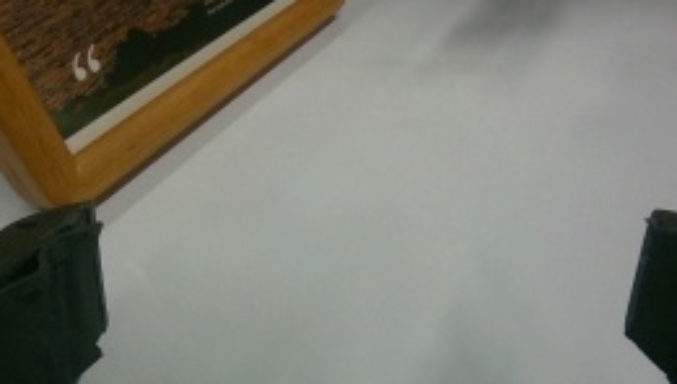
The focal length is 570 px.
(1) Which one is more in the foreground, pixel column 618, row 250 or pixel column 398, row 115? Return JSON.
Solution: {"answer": "pixel column 618, row 250"}
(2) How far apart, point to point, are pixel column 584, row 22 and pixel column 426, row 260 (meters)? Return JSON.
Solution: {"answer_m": 0.191}
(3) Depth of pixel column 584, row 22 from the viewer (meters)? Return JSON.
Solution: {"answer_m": 0.297}
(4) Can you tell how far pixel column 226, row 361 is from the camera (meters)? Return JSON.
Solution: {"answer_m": 0.144}
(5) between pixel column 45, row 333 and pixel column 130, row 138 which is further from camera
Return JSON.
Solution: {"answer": "pixel column 130, row 138"}
